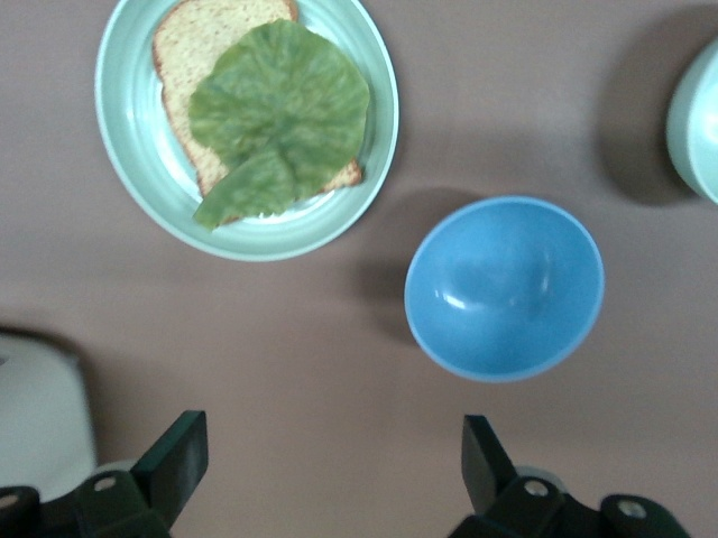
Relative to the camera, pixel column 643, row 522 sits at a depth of 3.6 in.
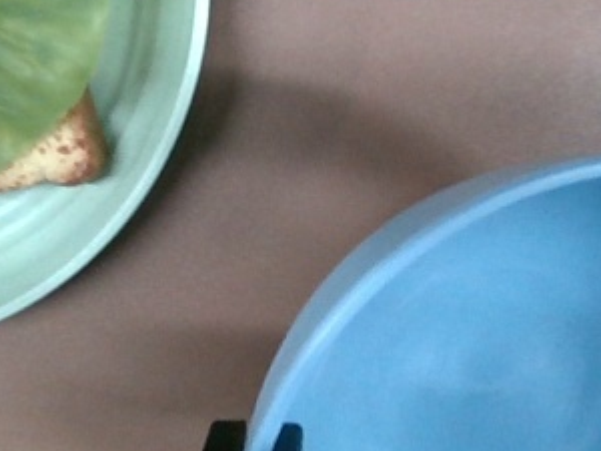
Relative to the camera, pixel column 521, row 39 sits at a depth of 8.6 in.
